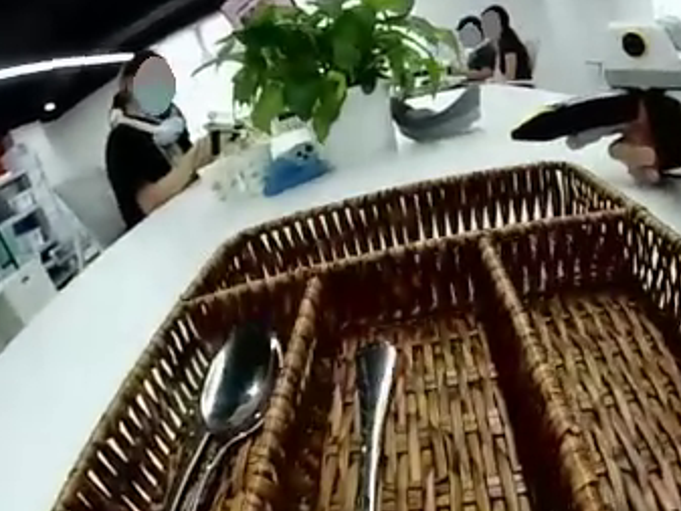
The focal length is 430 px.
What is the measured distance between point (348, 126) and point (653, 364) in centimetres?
58.0

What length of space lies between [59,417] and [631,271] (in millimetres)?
420

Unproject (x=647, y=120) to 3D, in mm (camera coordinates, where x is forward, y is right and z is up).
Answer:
(295, 264, 137)

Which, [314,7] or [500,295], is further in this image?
[314,7]

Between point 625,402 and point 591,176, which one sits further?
point 591,176

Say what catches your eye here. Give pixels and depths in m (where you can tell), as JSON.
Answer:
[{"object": "steel utensil", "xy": [368, 455]}, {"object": "steel spoon", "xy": [227, 404], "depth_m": 0.182}, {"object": "white counter", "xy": [21, 467], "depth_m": 0.236}]

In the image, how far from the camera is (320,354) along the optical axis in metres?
0.180

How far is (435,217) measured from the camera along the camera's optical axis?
288 millimetres

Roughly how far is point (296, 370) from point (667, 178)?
385mm

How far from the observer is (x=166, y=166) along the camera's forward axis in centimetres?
133.4

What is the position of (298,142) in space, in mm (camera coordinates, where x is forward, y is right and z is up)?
(697, -71, 191)

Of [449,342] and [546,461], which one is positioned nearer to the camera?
[546,461]

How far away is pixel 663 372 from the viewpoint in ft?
0.442

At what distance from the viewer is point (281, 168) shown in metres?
0.694

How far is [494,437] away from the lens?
0.138 m

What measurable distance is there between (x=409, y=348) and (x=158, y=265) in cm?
46.6

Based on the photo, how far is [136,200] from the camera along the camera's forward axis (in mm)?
1298

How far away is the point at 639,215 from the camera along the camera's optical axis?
0.552 ft
